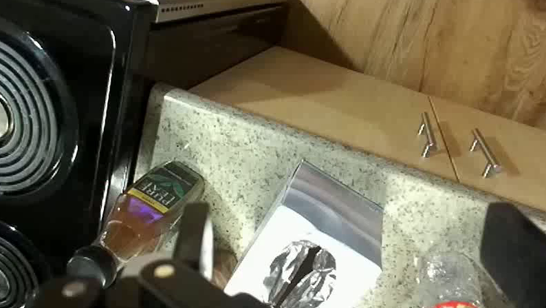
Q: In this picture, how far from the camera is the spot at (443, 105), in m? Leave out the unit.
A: 1.184
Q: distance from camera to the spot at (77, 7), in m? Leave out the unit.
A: 0.528
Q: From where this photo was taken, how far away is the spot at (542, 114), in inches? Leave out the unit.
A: 52.8
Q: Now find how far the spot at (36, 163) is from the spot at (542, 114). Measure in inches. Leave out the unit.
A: 48.8
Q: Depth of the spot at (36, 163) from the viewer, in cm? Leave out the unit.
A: 59.9
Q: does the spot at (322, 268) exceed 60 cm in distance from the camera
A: no
